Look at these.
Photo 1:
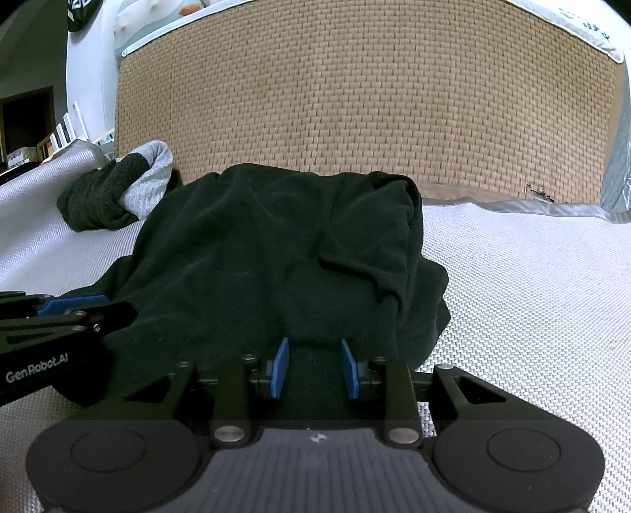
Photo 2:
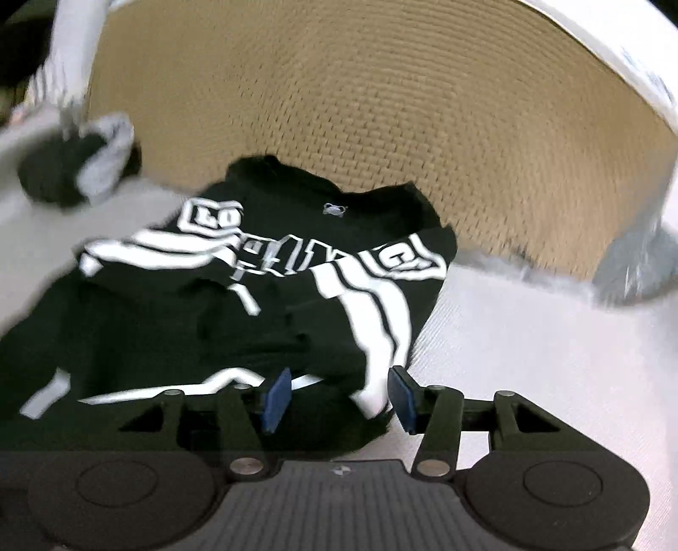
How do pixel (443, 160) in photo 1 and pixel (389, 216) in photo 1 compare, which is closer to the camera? pixel (389, 216) in photo 1
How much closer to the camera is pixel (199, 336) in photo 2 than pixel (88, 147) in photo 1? 24.0 centimetres
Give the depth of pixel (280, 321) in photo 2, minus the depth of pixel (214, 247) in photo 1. 7.3 centimetres
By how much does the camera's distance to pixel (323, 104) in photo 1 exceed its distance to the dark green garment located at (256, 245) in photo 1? 26.3 centimetres
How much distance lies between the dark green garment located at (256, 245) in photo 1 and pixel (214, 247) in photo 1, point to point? 2.9 centimetres
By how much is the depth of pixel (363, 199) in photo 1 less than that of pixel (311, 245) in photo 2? 13.4 centimetres
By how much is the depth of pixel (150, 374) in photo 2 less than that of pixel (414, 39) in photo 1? 13.4 centimetres
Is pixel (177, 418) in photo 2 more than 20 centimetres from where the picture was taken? no
